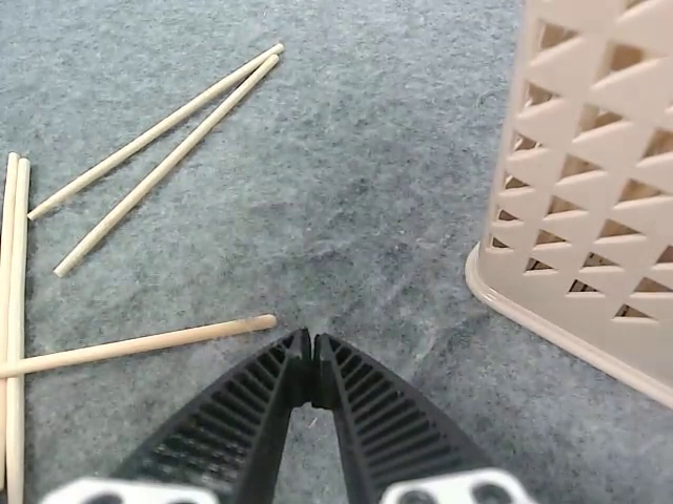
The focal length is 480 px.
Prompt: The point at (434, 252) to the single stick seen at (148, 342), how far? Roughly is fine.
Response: 13 cm

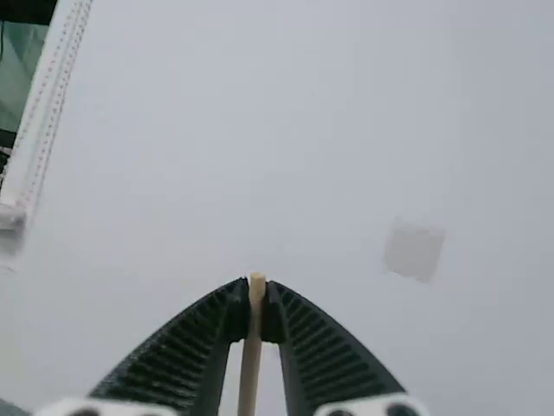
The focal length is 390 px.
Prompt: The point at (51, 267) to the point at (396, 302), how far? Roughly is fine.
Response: 44 cm

